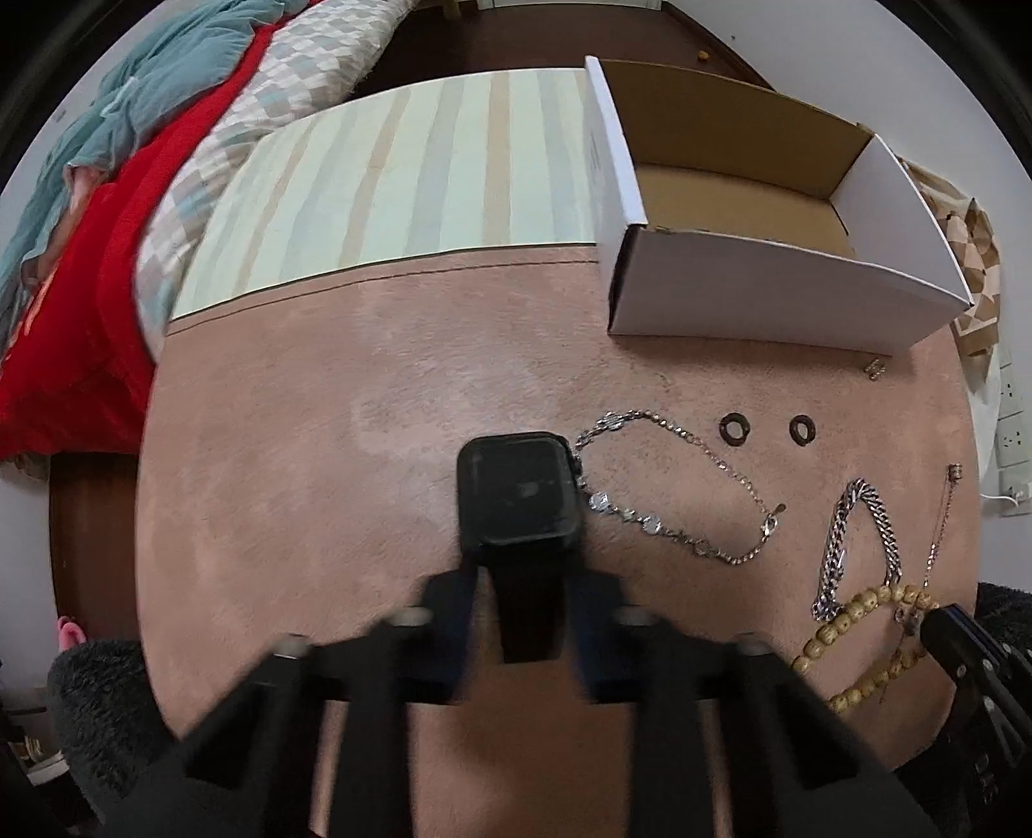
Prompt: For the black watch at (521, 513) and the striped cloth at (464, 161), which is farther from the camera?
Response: The striped cloth

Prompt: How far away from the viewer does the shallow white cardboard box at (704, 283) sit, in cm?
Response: 12.2 cm

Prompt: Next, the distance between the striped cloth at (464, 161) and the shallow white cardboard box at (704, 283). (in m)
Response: 0.162 m

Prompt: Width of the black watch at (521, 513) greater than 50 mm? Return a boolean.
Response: False

